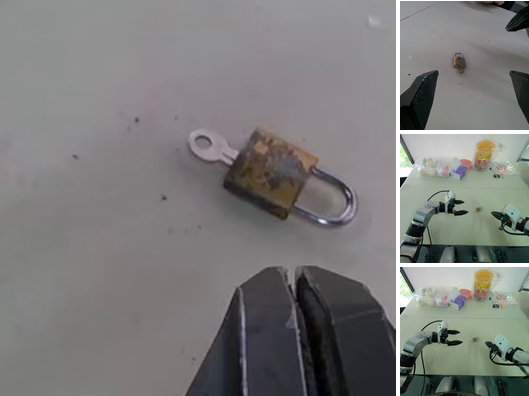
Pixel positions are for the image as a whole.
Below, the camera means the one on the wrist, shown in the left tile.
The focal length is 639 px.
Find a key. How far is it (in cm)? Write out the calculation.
Position in the image: (209, 144)
Edges: (191, 134), (232, 162)
Size in pixels = sqrt((232 - 191)**2 + (162 - 134)**2) = 50 px
Physical size ~ 1.6 cm
Depth = focal length * physical size / size in pixels = 639 * 1.6 / 50 = 20.4 cm
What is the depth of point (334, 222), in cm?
20.7
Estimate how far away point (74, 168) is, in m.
0.195
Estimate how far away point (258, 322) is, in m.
0.075
